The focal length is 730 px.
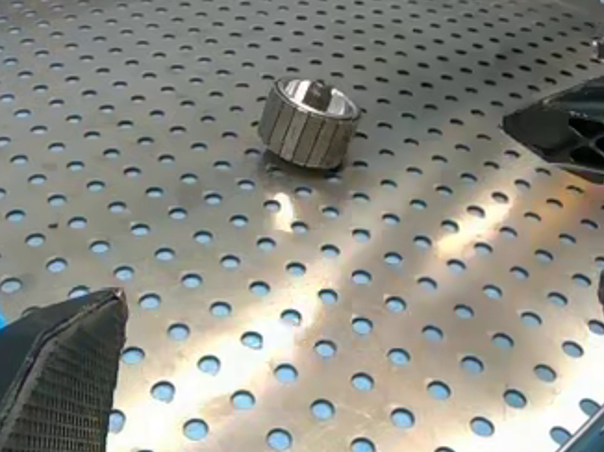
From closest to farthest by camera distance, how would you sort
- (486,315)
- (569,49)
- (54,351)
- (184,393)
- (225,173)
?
(54,351), (184,393), (486,315), (225,173), (569,49)

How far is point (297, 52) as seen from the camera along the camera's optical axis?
0.34 metres

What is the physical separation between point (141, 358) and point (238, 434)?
0.120ft

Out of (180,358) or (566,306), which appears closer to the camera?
(180,358)

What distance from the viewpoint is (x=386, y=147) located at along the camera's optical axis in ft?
0.94

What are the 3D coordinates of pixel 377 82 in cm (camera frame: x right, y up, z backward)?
(3.4, 6.5, -32.6)

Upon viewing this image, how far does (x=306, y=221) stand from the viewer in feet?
0.81

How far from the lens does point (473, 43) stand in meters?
0.37

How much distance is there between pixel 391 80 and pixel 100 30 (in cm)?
13.8

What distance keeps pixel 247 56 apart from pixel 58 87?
8.7 centimetres

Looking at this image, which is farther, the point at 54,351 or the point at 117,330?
the point at 117,330

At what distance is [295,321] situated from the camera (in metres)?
0.21

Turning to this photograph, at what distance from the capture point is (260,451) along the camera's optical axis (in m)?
0.18

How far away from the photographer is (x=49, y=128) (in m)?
0.27

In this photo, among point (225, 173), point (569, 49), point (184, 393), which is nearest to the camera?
point (184, 393)

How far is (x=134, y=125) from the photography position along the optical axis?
28.2 centimetres

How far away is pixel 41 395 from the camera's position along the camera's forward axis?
7.6 centimetres

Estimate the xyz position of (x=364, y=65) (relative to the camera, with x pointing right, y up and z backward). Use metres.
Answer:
(0.029, 0.075, -0.337)

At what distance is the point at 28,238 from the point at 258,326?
80mm

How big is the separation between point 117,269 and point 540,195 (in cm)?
15.5

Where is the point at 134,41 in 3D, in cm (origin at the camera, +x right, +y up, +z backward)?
(-7.8, 8.6, -33.5)

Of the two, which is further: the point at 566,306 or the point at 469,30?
the point at 469,30

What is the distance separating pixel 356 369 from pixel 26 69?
19.9cm
